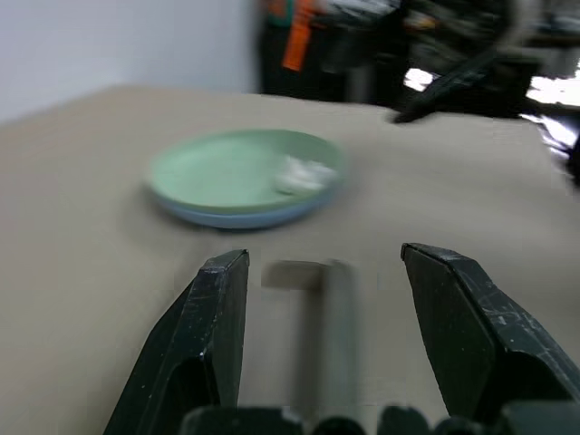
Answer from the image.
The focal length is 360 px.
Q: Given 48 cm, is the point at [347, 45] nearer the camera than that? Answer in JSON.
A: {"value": true}
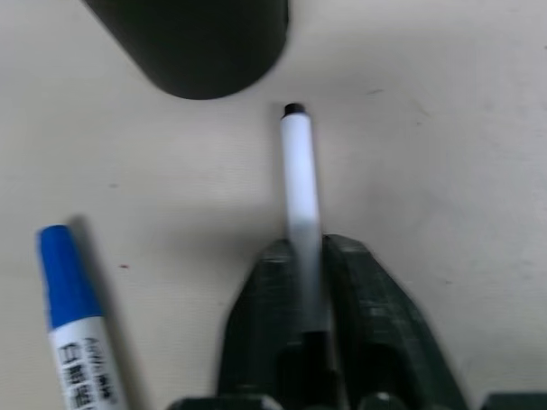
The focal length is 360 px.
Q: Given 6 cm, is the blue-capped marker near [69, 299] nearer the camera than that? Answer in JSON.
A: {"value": false}
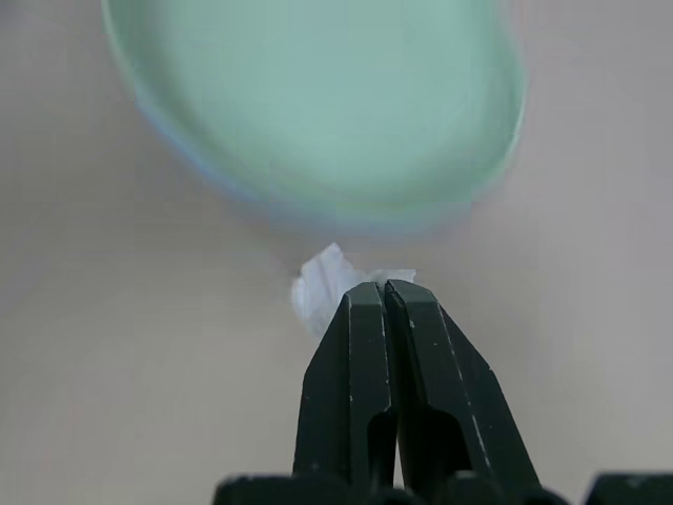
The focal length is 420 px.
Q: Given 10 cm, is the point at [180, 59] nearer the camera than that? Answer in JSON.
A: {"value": false}
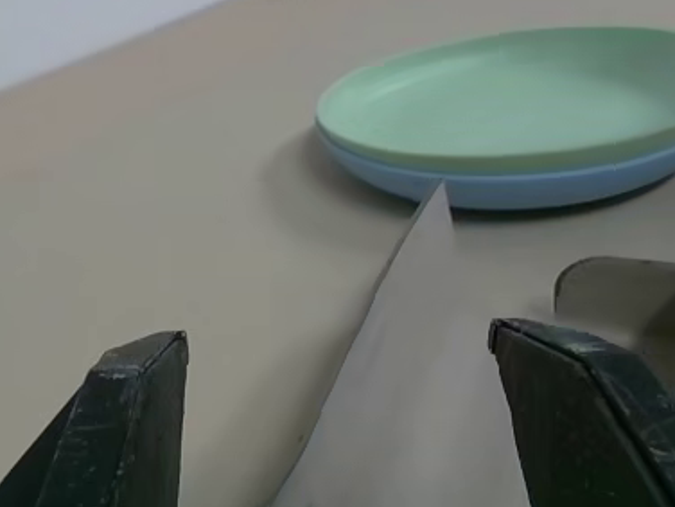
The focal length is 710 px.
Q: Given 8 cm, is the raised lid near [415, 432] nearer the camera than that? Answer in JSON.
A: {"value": false}
